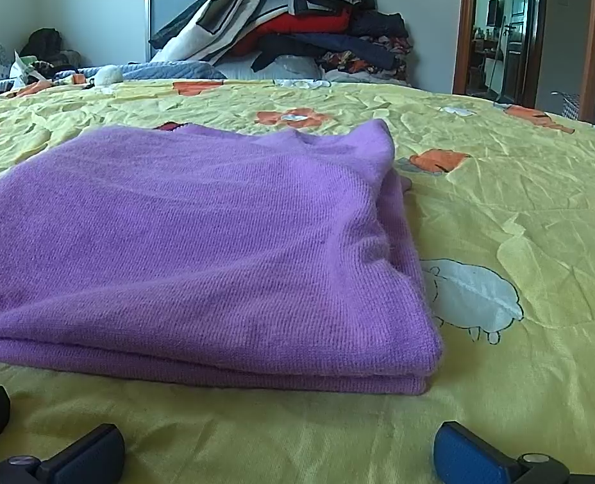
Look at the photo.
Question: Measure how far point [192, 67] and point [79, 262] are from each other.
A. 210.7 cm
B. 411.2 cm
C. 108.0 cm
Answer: C.

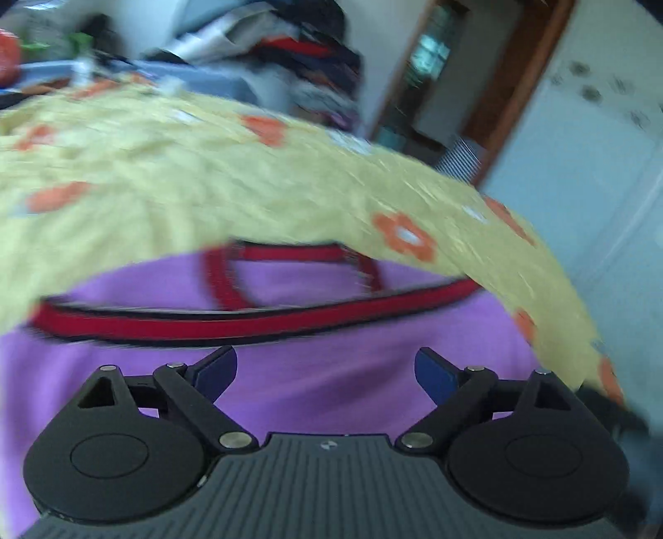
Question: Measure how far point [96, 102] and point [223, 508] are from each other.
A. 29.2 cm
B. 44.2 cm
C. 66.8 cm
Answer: C.

